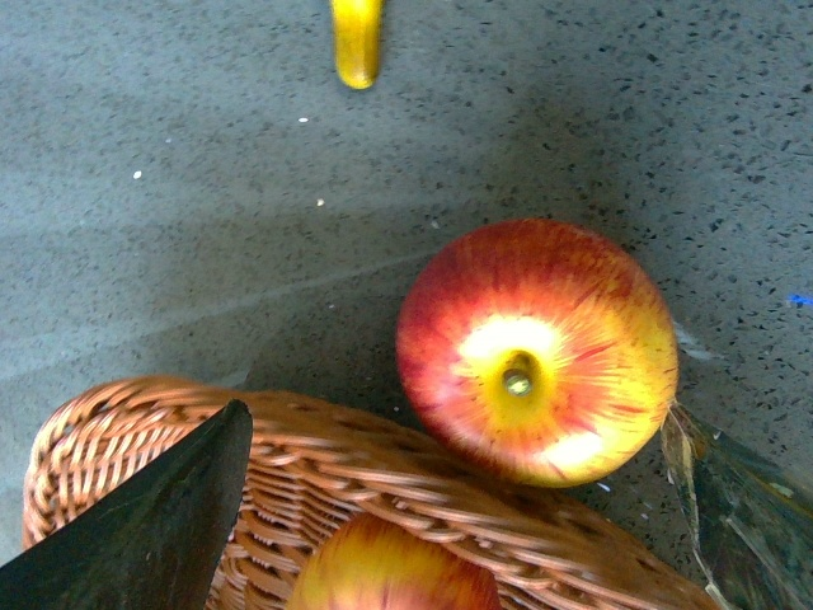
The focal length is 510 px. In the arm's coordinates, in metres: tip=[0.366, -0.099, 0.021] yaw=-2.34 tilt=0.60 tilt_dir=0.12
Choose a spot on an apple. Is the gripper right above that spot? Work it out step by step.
Apple: at (537, 346)
Spot straight below the gripper: (492, 383)
Offset right in the image ≈ 0.011 m
Offset up in the image ≈ 0.010 m
Image right, in the arm's axes = (cos(yaw), sin(yaw)) = (cos(-2.34), sin(-2.34)) = (-0.696, -0.718)
Image up, in the arm's axes = (-sin(yaw), cos(yaw)) = (0.718, -0.696)
Move = offset right · image right + offset up · image up = 0.011 · (-0.696, -0.718) + 0.010 · (0.718, -0.696) = (0.000, -0.015) m
New position = tip + move = (0.366, -0.099) + (0.000, -0.015) = (0.366, -0.114) m
Length of the move = √(0.000² + (-0.015)²) = 0.015 m
Lined up (within 0.02 m)? 0.015 < 0.02, so yes
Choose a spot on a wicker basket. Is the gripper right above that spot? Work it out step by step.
Wicker basket: at (325, 463)
Spot straight below the gripper: (492, 383)
Offset right in the image ≈ -0.041 m
Offset up in the image ≈ -0.026 m
Image right, in the arm's axes = (cos(yaw), sin(yaw)) = (cos(-2.34), sin(-2.34)) = (-0.696, -0.718)
Image up, in the arm's axes = (-sin(yaw), cos(yaw)) = (0.718, -0.696)
Move = offset right · image right + offset up · image up = -0.041 · (-0.696, -0.718) + (-0.026) · (0.718, -0.696) = (0.010, 0.048) m
New position = tip + move = (0.366, -0.099) + (0.010, 0.048) = (0.376, -0.051) m
Length of the move = √(0.010² + 0.048²) = 0.049 m
Lined up (within 0.02 m)? 0.049 ≥ 0.02, so no
